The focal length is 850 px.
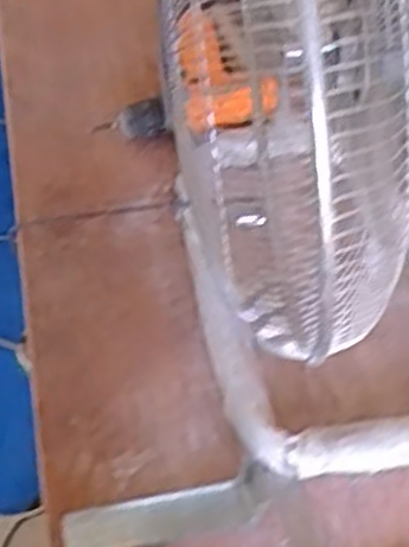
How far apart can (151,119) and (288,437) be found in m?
0.380

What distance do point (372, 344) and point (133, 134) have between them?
344mm

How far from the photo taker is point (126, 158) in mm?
942

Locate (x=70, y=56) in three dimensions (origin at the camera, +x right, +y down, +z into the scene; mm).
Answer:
(-167, -269, 1029)

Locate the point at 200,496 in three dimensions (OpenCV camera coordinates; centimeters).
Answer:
(-0.3, 18.8, 76.2)

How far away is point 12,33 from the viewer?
1.086 m

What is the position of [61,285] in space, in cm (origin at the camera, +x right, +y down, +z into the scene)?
(-14.5, 1.1, 87.1)

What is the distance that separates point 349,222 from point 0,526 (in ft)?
3.548

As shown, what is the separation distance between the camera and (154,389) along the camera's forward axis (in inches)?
32.30

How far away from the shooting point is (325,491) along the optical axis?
772mm

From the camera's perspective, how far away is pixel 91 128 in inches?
37.46

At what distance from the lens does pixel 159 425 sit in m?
0.795

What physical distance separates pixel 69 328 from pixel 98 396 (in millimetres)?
75

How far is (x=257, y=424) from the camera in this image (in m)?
0.780

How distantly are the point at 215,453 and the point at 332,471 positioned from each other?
4.17 inches

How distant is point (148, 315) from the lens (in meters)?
0.857

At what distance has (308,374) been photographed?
84.1cm

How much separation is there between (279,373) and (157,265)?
171 mm
